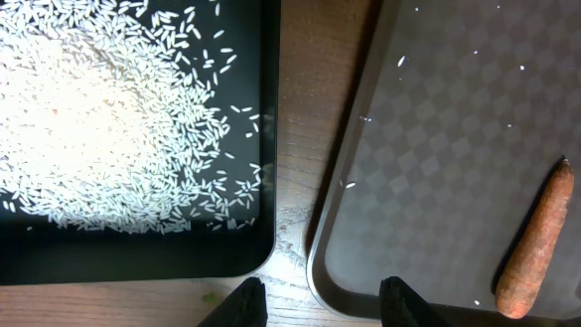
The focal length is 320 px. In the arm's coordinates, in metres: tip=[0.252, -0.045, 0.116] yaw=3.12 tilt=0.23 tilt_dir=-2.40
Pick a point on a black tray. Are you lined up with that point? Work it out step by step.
Black tray: pixel (50, 254)
Going straight down, the gripper lands at: (286, 173)
Gap right in the picture ≈ -0.144 m
Gap up in the picture ≈ -0.041 m
Picture right, in the arm's axes = (cos(yaw), sin(yaw)) = (cos(3.12), sin(3.12)) = (-1.000, 0.022)
Picture up, in the arm's axes = (-sin(yaw), cos(yaw)) = (-0.022, -1.000)
Move = gap right * picture right + gap up * picture up = -0.144 * (-1.000, 0.022) + (-0.041) * (-0.022, -1.000) = (0.145, 0.038) m
Target = tip + move = (0.252, -0.045) + (0.145, 0.038) = (0.397, -0.007) m
Length of the move = sqrt(0.145^2 + 0.038^2) = 0.150 m
Lined up (within 0.02 m)? 0.150 >= 0.02, so no
